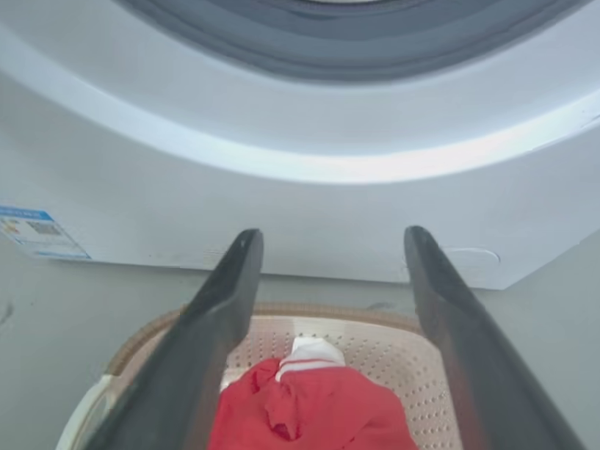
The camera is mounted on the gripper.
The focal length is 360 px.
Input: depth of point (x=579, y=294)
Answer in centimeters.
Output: 50.1 cm
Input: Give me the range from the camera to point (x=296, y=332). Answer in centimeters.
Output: 34.0 cm
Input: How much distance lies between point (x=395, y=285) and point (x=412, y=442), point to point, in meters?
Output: 0.201 m
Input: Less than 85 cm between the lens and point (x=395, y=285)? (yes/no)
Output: Yes
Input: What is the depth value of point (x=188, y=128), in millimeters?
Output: 276 mm
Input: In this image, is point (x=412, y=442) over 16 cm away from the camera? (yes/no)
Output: Yes
